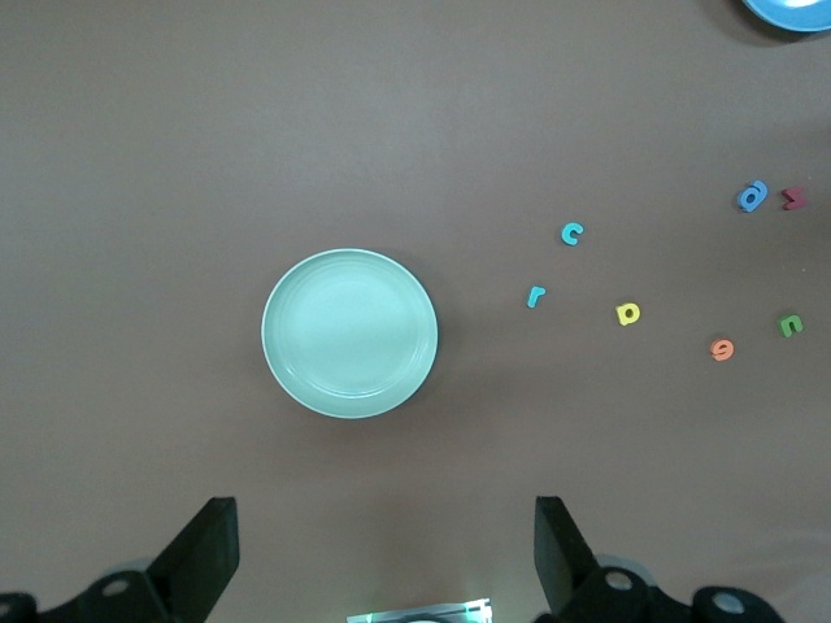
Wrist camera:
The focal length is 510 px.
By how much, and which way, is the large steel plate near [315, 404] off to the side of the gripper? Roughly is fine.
There isn't a large steel plate in this view.
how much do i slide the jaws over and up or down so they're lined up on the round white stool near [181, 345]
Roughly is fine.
The camera can't see the round white stool from here.
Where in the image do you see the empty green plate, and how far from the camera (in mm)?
[349, 332], 588 millimeters
